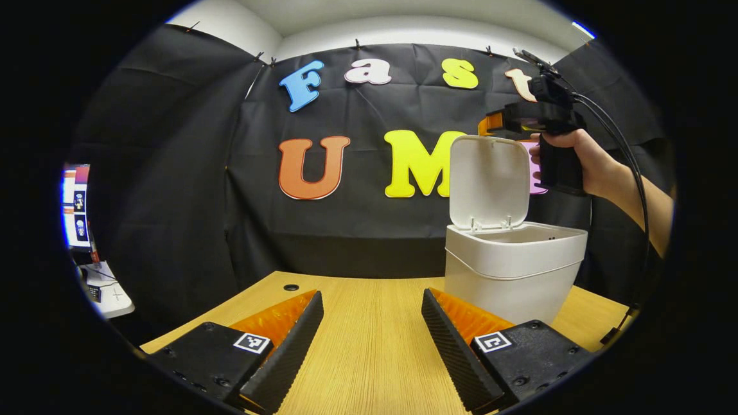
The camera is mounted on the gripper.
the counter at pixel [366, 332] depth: 37.6 cm
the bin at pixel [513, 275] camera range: 17.7 cm
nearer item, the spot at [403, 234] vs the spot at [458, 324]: the spot at [458, 324]
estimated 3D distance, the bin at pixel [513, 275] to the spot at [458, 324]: 14.2 cm
